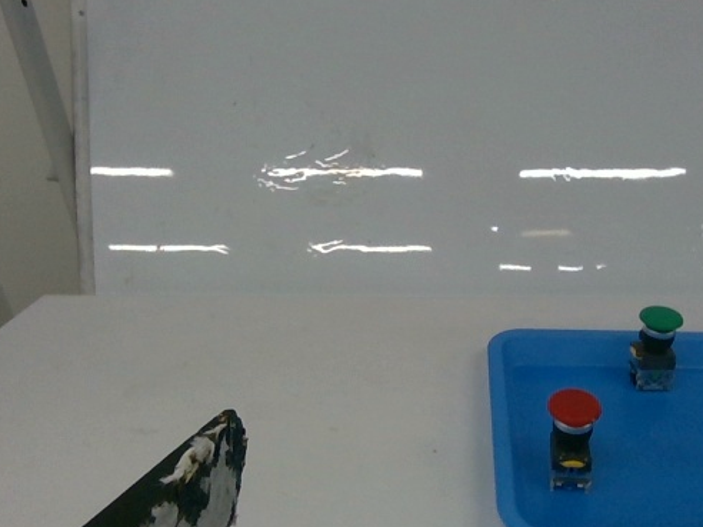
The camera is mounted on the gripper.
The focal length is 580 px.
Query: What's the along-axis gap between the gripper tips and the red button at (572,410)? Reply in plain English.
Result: The forward offset of the red button at (572,410) from the gripper's fingertips along the gripper's axis is 23.8 cm.
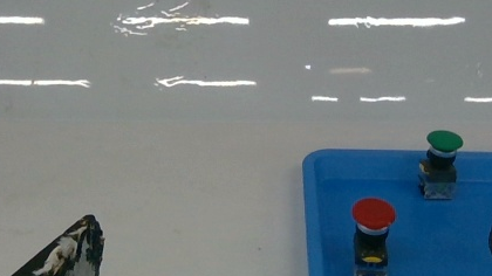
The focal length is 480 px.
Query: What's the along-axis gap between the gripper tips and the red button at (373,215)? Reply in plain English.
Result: The forward offset of the red button at (373,215) from the gripper's fingertips along the gripper's axis is 23.8 cm.
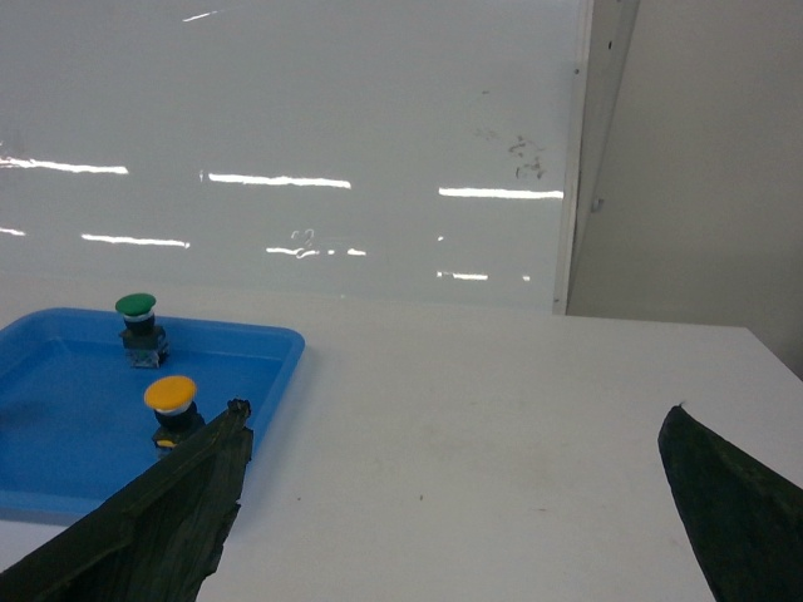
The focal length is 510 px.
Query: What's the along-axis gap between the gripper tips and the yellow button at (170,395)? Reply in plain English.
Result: The forward offset of the yellow button at (170,395) from the gripper's fingertips along the gripper's axis is 23.1 cm.
